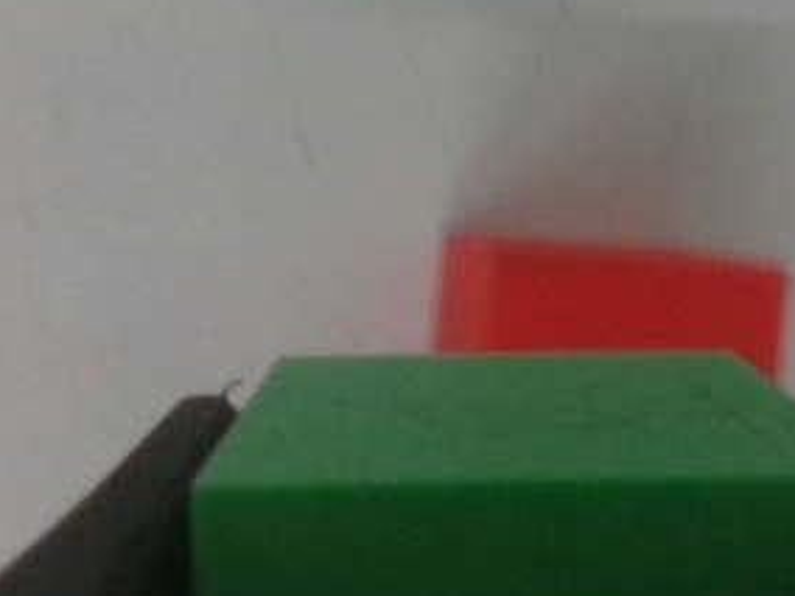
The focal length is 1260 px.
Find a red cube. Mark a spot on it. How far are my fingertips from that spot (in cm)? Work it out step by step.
Where the fingertips would meet: pixel (540, 464), depth ≈ 11.9 cm
Red cube: pixel (538, 295), depth ≈ 23.3 cm
Ahead = object depth - fingertip depth = 23.3 - 11.9 = 11.4 cm
Right of the fingertips ≈ 0.3 cm
Down from the fingertips ≈ -0.4 cm
Total distance = sqrt(ahead^2 + right^2 + down^2) = sqrt(11.4^2 + 0.3^2 + (-0.4)^2) = 11.4 cm
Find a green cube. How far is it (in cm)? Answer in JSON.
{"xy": [558, 505], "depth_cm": 8.7}
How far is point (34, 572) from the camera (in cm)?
8.4
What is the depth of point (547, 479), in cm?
8.8
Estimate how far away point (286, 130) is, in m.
0.240
